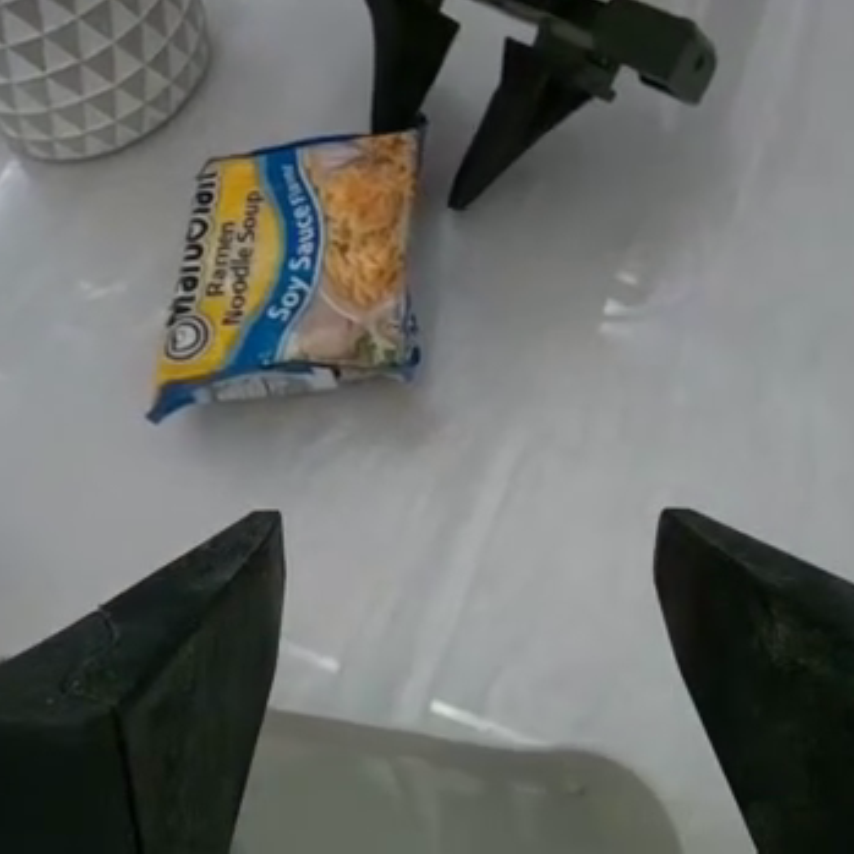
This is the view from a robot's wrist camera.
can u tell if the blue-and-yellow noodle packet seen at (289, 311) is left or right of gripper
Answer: Left.
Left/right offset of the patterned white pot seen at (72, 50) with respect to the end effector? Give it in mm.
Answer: Left by 158mm.
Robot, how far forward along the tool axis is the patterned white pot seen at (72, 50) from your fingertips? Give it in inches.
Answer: 11.3in.
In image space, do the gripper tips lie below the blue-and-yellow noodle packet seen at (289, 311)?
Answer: Yes.
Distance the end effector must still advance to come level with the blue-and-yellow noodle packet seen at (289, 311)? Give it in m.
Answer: 0.206m.
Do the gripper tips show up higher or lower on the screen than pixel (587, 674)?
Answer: Higher.
